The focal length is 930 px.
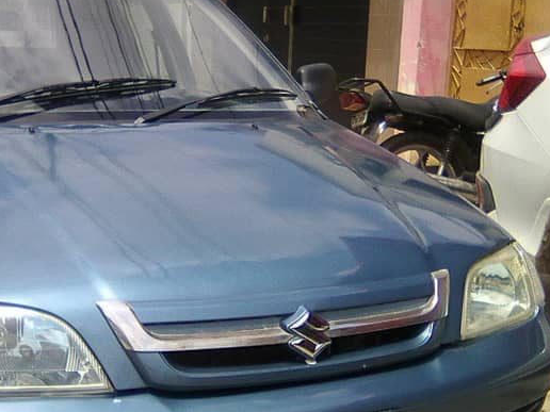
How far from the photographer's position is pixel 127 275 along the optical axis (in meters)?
2.01

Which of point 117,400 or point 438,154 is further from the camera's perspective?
point 438,154

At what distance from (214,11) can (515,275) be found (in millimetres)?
1749

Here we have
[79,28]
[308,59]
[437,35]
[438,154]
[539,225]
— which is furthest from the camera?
[308,59]

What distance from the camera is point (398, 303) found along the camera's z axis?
2204 millimetres

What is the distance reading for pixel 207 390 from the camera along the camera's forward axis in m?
1.97

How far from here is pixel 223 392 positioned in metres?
1.98

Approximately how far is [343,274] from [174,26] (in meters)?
1.62

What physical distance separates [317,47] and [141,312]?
968cm

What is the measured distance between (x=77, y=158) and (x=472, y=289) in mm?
1112

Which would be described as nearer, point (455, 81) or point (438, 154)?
point (438, 154)

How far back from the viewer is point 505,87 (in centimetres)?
428

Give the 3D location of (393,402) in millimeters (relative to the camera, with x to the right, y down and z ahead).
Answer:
(266, 441, 2097)

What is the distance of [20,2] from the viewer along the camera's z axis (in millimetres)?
3219

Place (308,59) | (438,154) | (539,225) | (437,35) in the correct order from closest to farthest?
(539,225) → (438,154) → (437,35) → (308,59)

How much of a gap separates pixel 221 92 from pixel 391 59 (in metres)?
6.89

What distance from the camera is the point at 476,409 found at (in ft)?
7.37

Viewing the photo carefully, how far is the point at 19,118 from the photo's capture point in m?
2.82

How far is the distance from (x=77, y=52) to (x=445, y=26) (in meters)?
5.33

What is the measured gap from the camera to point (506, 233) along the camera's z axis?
105 inches

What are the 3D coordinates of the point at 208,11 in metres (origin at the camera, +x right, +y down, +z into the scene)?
(-0.26, -0.76, 3.68)

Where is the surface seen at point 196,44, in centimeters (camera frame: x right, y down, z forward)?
(-29, -60, 345)

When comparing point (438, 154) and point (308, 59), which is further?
point (308, 59)
